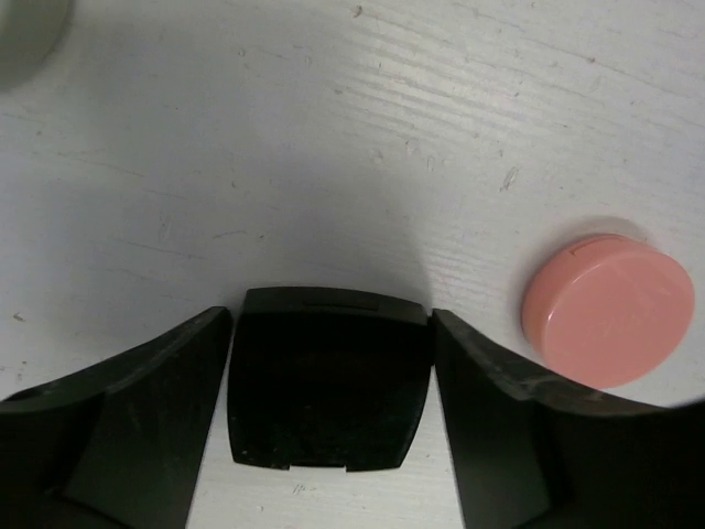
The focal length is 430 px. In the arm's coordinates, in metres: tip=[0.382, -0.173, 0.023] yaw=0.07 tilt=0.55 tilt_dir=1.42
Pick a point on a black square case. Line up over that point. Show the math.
Black square case: pixel (328, 386)
Going straight down, the gripper lands at: (328, 317)
Error right in the picture: about -0.002 m
Error up in the picture: about -0.015 m
Picture right, in the arm's axes = (cos(yaw), sin(yaw)) = (cos(0.07), sin(0.07)) = (0.998, 0.070)
Picture up, in the arm's axes = (-sin(yaw), cos(yaw)) = (-0.070, 0.998)
Move = error right * picture right + error up * picture up = -0.002 * (0.998, 0.070) + (-0.015) * (-0.070, 0.998) = (-0.001, -0.015) m
Target = tip + move = (0.382, -0.173) + (-0.001, -0.015) = (0.381, -0.188) m
Length of the move = sqrt((-0.001)^2 + (-0.015)^2) = 0.015 m
Already lined up (within 0.02 m)? 0.015 < 0.02, so yes
